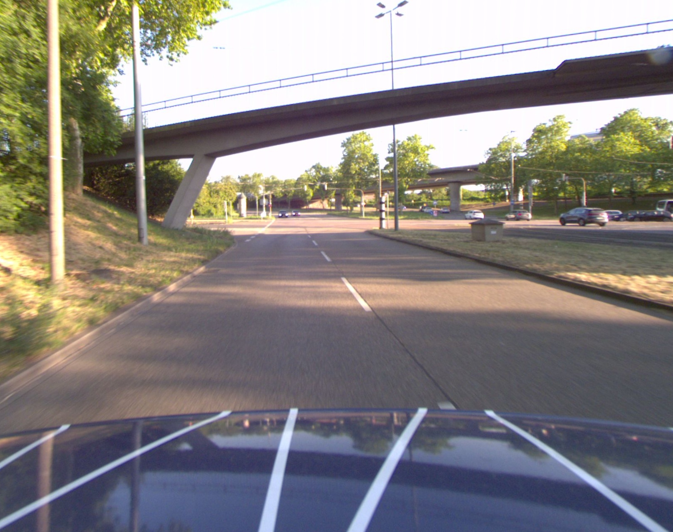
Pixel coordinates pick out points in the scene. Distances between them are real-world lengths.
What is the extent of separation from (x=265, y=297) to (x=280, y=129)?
12.3 metres

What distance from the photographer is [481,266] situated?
10.9 m

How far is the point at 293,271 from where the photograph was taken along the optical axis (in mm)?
10873

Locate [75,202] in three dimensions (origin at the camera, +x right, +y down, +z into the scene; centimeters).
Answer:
(-1094, -260, 1453)

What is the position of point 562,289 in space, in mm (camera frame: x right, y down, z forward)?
(4216, 391, 7914)

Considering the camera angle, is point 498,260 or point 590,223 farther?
point 590,223

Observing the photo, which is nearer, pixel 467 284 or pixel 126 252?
pixel 467 284

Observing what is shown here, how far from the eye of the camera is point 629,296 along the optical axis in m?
7.13

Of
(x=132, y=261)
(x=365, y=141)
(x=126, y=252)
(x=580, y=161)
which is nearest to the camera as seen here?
(x=132, y=261)

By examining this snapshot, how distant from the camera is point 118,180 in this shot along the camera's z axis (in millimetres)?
24422

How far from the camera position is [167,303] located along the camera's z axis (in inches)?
285

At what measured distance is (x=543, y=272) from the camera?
979 cm

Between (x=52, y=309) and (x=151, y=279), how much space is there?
3.27 m

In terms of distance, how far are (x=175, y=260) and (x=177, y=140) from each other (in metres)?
9.83

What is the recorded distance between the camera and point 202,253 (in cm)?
1378

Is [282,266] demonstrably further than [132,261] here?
Yes

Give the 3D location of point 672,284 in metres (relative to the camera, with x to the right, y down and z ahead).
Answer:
(6.58, 0.29, 8.50)

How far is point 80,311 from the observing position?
5770 mm

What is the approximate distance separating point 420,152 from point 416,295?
228ft

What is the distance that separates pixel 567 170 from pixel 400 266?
218 feet

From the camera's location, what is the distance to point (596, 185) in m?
65.3

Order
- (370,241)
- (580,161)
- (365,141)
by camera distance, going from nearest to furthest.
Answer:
(370,241), (580,161), (365,141)

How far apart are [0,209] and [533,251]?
15.8 metres
